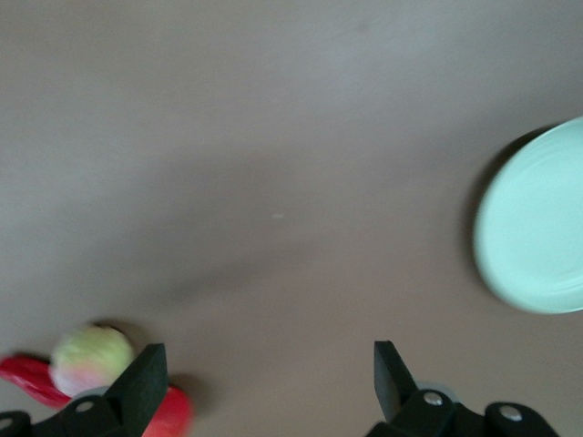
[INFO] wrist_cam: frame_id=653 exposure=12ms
### Give me the depth of pixel (177, 35). I need it in mm.
340 mm

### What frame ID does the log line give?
Frame 653

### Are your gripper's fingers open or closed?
The gripper's fingers are open, with a wide gap between them.

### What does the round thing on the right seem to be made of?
Probably plastic

### camera distance: pixel (435, 118) less than pixel (216, 405)? Yes or no?
Yes

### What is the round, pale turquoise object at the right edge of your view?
It looks like a plate.

### From the camera's point of view, which is nearer: pixel (391, 366) or pixel (81, 313)?
Pixel (391, 366)

